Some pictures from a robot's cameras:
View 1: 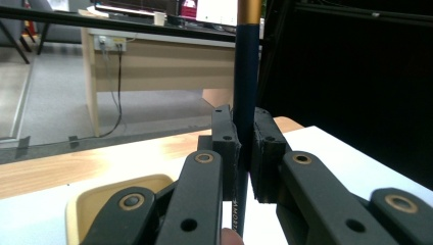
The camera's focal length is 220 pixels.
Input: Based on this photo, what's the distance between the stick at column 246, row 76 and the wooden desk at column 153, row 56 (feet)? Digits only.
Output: 5.0
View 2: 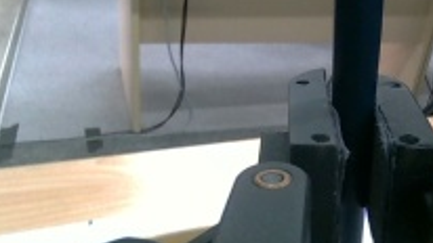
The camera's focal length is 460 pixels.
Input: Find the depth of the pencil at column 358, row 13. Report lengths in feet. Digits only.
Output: 0.3
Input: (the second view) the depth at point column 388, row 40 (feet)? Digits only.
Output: 5.7
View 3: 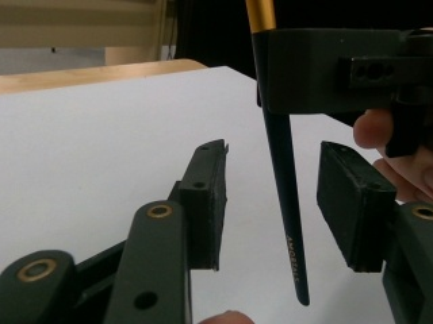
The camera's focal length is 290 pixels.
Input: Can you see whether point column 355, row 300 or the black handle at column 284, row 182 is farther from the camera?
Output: point column 355, row 300
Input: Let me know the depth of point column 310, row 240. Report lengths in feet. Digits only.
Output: 0.8
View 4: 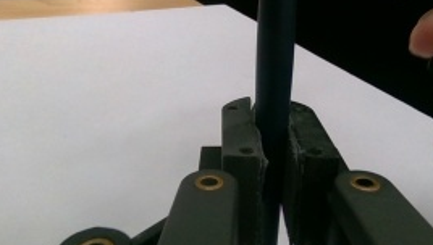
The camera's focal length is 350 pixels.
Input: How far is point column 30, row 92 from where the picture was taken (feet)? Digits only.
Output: 0.9
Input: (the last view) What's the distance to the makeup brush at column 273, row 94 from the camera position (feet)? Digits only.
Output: 0.3
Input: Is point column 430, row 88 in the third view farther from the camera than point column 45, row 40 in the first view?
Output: No.
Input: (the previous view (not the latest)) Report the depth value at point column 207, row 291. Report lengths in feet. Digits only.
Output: 0.6
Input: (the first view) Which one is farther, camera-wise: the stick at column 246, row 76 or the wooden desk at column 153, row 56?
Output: wooden desk
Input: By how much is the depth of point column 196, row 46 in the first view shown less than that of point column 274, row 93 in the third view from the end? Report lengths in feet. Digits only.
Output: 1.4
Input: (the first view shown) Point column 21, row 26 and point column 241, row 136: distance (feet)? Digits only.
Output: 12.2
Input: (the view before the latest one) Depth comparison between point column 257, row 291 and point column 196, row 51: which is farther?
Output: point column 196, row 51
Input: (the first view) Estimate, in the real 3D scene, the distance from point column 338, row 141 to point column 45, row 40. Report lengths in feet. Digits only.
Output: 12.2
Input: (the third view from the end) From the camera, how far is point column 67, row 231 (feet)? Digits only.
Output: 1.0
